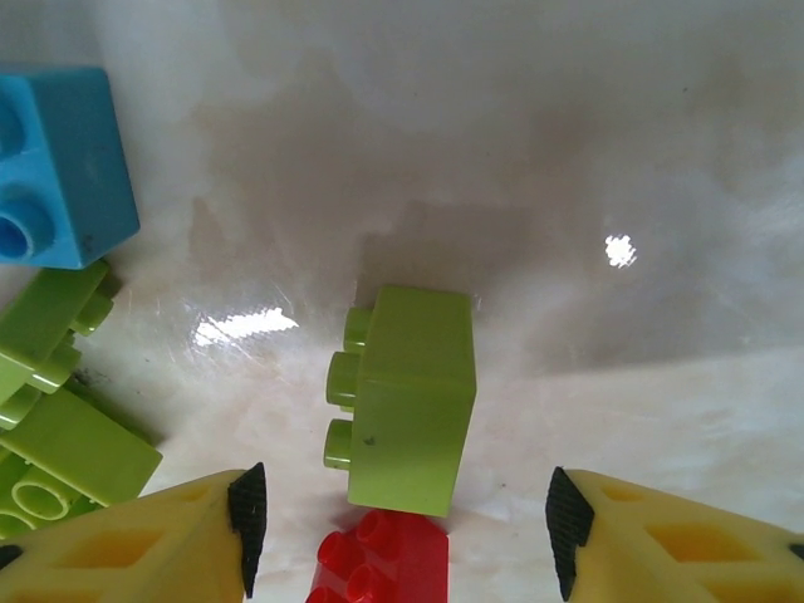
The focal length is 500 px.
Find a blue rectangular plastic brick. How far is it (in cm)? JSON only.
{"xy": [68, 210], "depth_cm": 8.2}
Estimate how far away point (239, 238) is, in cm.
10.2
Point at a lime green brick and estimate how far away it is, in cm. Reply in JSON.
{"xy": [403, 376], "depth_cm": 8.4}
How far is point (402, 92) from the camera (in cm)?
8.6
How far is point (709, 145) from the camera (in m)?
0.09
